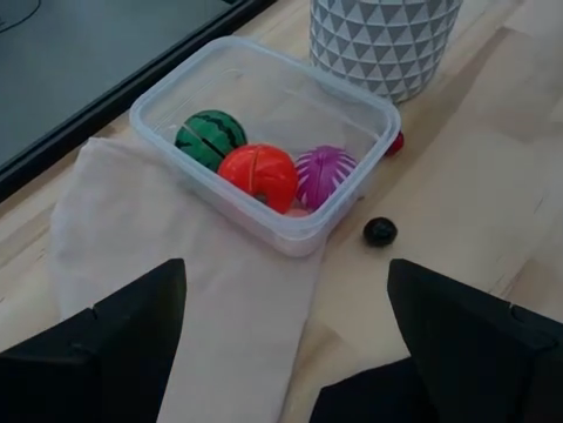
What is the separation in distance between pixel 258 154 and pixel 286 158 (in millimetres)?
23

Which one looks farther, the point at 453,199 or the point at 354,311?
the point at 453,199

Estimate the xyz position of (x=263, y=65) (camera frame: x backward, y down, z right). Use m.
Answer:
(-0.309, -0.118, -0.015)

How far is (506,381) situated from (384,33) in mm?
314

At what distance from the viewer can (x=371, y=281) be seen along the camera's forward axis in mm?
295

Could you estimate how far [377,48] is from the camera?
0.34 meters

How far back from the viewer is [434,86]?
16.00 inches

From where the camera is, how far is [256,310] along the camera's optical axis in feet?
0.92

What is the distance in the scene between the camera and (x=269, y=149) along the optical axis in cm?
27.7

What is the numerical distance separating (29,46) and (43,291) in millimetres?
2206

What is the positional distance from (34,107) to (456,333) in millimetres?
1952

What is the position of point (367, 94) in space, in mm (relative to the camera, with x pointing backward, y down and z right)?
(-273, -82, 60)

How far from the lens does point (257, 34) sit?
46.5cm

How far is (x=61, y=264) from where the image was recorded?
29.2cm

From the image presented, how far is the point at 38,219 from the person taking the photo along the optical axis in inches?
13.04

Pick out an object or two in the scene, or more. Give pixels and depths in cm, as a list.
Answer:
- green ball (209, 139): 29.5 cm
- small dark bead (381, 230): 29.7 cm
- red-orange ball (258, 174): 26.5 cm
- pale sheet (217, 282): 29.1 cm
- purple ball (324, 174): 28.8 cm
- tub (270, 134): 37.1 cm

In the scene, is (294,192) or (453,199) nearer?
(294,192)
